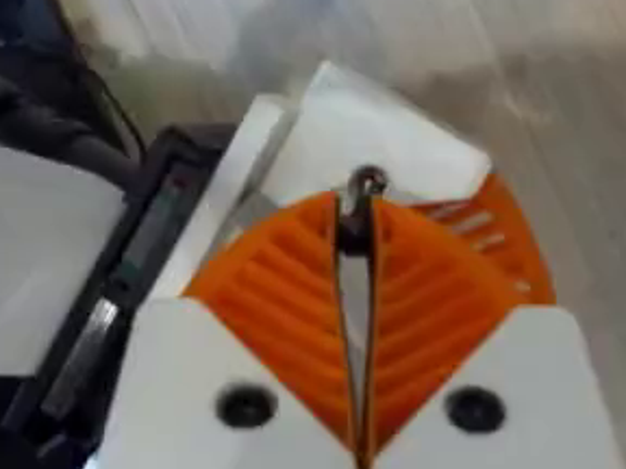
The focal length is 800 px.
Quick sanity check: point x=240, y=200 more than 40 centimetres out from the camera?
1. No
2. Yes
1. No
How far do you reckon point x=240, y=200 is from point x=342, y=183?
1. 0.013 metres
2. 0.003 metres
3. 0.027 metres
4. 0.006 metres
3. 0.027 metres
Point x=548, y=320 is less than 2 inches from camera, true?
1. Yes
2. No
2. No
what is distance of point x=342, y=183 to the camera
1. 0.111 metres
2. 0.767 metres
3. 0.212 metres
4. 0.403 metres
3. 0.212 metres
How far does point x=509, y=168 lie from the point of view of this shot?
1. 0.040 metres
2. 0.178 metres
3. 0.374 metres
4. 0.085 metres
3. 0.374 metres
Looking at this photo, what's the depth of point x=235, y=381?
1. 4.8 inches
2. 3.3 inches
1. 4.8 inches
